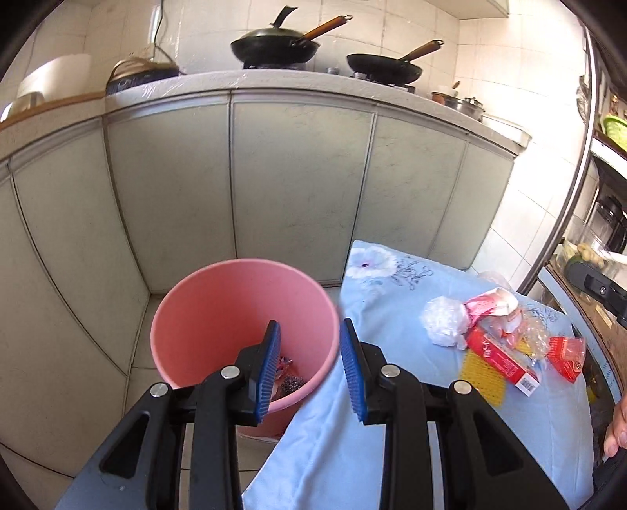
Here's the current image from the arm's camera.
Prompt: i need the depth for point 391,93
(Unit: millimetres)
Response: Approx. 526 mm.

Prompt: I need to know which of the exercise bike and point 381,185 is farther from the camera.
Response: No exercise bike in this image.

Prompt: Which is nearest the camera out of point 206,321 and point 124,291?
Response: Point 206,321.

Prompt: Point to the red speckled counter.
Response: Not in frame.

